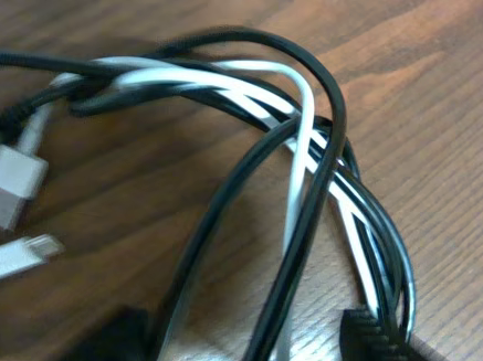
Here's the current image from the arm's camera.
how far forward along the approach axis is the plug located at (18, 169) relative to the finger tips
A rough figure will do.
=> Still 4 cm.
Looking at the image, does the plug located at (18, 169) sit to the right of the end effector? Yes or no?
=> No
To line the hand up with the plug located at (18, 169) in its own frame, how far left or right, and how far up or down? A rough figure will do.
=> Move 7 cm to the left and 3 cm up.
